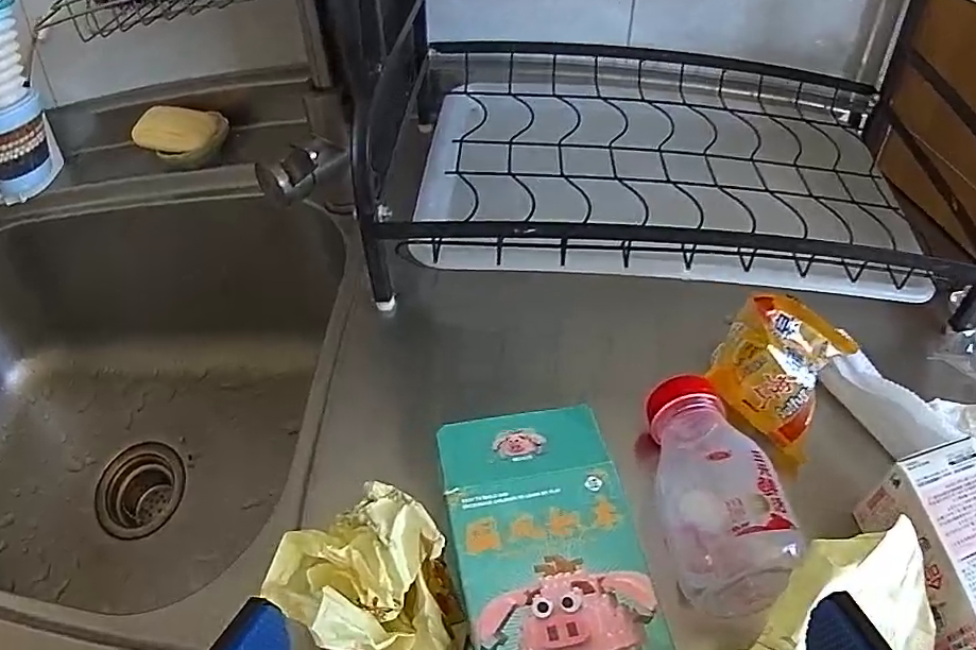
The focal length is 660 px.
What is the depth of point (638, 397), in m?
0.38
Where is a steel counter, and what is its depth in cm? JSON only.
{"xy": [572, 331], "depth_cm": 40.1}
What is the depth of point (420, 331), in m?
0.40
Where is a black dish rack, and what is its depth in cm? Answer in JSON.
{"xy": [657, 161], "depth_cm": 44.5}
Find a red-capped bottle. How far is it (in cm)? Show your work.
Pixel: (716, 501)
Edge pixels: (660, 520), (779, 480)
Size in the image = sqrt((779 - 660)**2 + (520 - 480)**2) = 126 px
Real size ~ 5.7 cm
Distance from the camera = focal length * real size / size in the image = 660 * 5.7 / 126 = 29.9 cm
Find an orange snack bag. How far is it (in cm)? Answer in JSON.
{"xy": [774, 369], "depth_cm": 31.9}
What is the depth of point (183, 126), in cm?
47.6
